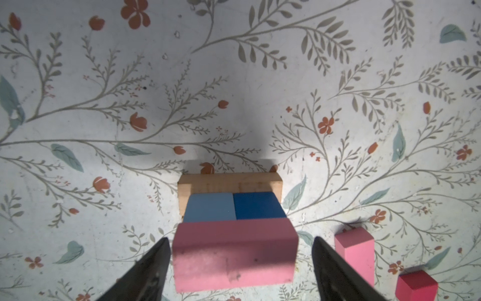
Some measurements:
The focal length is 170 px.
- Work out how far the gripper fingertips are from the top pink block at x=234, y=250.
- 0.6 inches.
